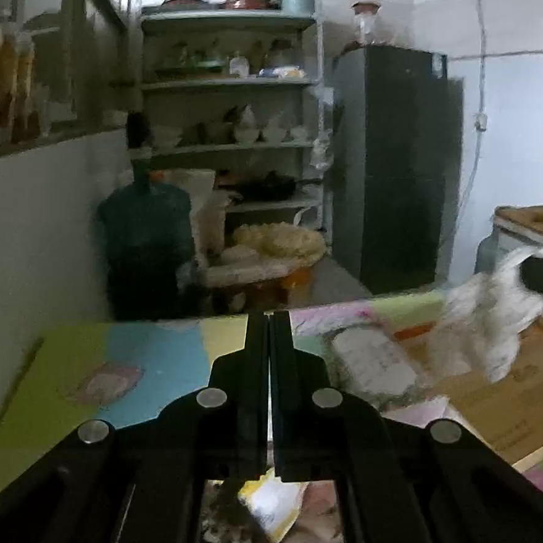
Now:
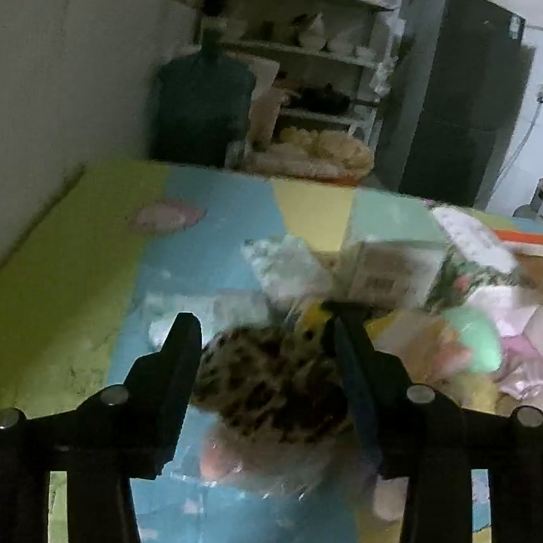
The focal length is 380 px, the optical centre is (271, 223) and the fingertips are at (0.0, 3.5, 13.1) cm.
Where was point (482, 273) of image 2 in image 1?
[376, 400]
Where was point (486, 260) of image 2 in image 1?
[380, 385]
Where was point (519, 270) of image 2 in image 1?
[417, 386]
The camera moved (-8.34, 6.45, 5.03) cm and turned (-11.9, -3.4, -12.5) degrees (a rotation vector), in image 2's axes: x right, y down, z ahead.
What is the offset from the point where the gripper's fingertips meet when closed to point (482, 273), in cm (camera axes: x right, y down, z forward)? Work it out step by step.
Same point in image 1: (376, 400)
Lens distortion: too large to triangulate
Depth by eye ≈ 24.6 cm
Right of the camera ≈ 15.5 cm
Down from the camera ≈ 3.7 cm
From the fingertips = (right, down, depth) - fingertips = (15.5, 3.7, 24.6) - (0.0, 3.5, 13.1) = (15.5, 0.2, 11.5) cm
Would closing now pinch that exact spot? no
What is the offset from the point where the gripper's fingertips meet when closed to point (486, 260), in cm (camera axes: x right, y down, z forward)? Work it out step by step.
Same point in image 1: (380, 385)
Lens distortion: too large to triangulate
Depth by eye ≈ 26.3 cm
Right of the camera ≈ 16.9 cm
Down from the camera ≈ 2.9 cm
From the fingertips = (right, down, depth) - fingertips = (16.9, 2.9, 26.3) - (0.0, 3.5, 13.1) = (16.9, -0.6, 13.2) cm
Would closing now pinch that exact spot? no
